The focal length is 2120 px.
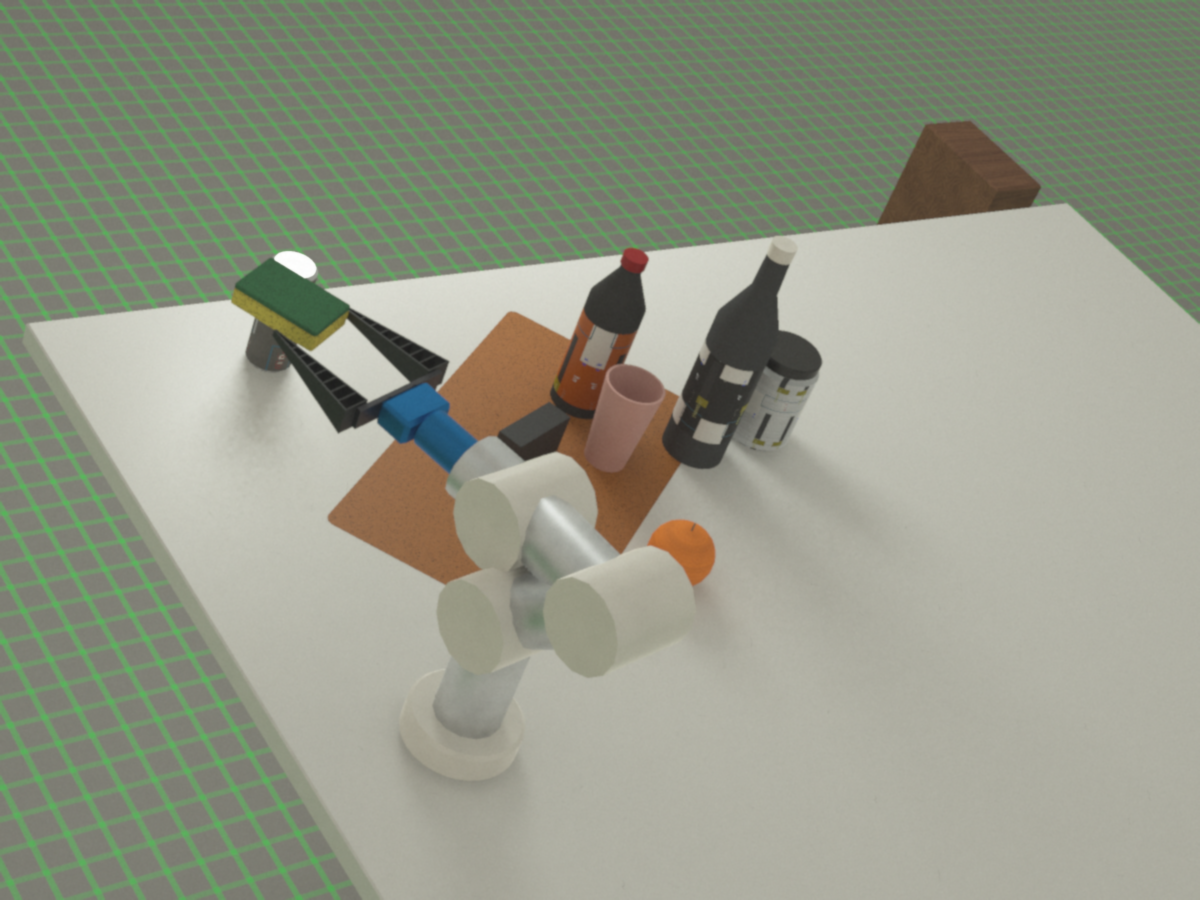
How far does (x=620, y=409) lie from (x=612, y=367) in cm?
5.5

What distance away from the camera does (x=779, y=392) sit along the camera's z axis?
2.483 m

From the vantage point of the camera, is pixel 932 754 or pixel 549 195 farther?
pixel 549 195

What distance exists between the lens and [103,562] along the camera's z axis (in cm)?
313.0

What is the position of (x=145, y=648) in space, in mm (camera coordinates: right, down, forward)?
(-649, 283, 3028)

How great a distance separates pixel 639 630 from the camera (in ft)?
5.832

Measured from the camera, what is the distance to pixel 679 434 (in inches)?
96.92

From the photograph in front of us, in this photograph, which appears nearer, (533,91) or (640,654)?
(640,654)

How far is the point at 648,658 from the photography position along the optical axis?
2202mm

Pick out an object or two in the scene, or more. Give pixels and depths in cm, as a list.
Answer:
- bottle (729,366): 238.7 cm

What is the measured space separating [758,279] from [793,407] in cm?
21.5

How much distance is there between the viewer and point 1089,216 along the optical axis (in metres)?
5.031

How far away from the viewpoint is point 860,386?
272.5 cm

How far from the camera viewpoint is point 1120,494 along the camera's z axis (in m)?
2.728

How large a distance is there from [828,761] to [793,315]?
804 mm

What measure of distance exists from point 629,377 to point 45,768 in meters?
1.005

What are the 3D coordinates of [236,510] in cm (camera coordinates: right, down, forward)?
(-37.2, 6.2, 217.2)

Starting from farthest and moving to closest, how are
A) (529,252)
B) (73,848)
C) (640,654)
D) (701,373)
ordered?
(529,252)
(73,848)
(701,373)
(640,654)
